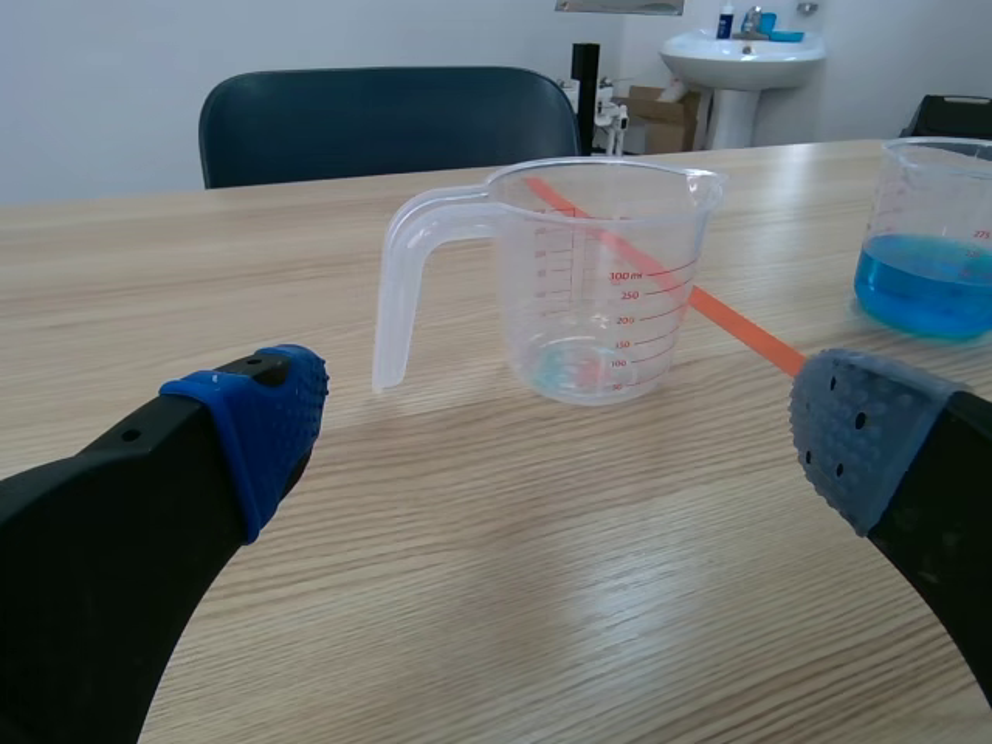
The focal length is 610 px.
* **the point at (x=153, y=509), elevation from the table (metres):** 0.10
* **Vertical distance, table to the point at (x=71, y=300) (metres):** 0.00
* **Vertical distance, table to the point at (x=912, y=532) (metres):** 0.09
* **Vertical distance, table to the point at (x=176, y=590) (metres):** 0.09
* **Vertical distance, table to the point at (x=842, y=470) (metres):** 0.09
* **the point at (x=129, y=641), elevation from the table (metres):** 0.09
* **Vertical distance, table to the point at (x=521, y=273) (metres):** 0.06
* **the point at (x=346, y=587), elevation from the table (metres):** 0.00
